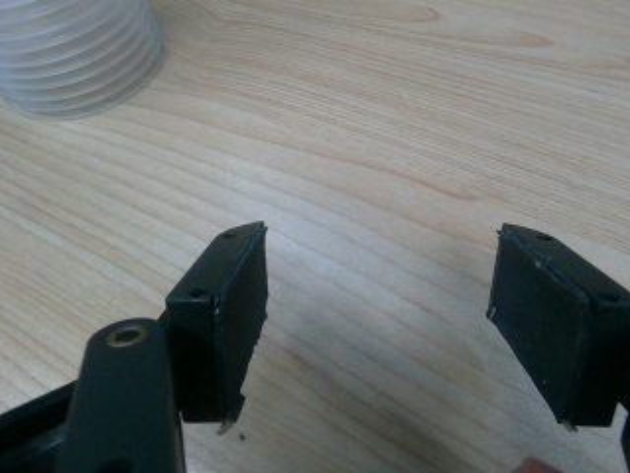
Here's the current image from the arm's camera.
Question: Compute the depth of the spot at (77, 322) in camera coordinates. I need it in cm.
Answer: 12.9 cm

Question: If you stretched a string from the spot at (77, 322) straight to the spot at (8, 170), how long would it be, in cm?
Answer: 7.5 cm

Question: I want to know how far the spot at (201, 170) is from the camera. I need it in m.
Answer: 0.156 m

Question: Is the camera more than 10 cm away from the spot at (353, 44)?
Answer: yes

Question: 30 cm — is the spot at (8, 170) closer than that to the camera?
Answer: yes

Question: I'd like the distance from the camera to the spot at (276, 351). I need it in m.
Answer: 0.118 m

